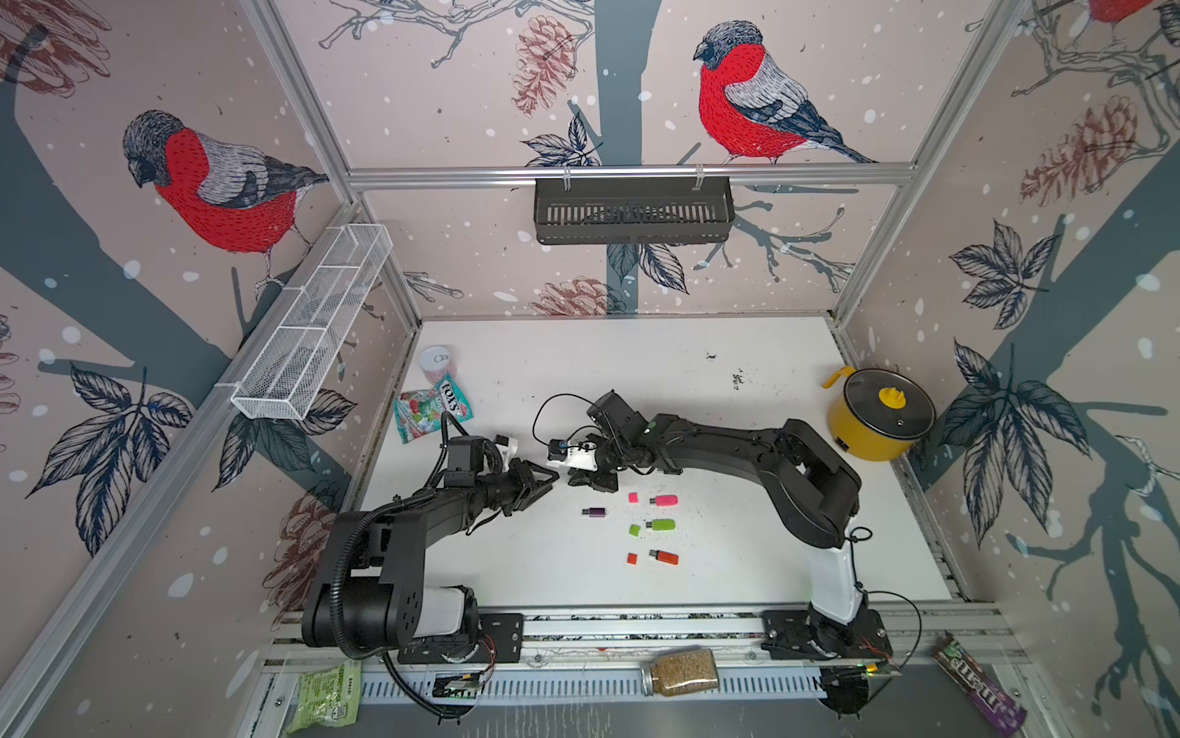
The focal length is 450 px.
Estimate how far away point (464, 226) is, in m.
1.066
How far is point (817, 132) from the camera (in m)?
0.912
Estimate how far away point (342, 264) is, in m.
0.898
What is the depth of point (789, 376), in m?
1.107
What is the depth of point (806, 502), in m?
0.505
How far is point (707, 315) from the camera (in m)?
1.271
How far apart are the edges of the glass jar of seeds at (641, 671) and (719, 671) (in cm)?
11.8
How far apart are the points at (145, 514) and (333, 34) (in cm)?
78.6
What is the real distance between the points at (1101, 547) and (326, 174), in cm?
141.7
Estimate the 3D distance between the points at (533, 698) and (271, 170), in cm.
97.6
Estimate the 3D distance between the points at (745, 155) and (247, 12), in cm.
90.8
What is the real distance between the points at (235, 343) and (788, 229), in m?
1.128
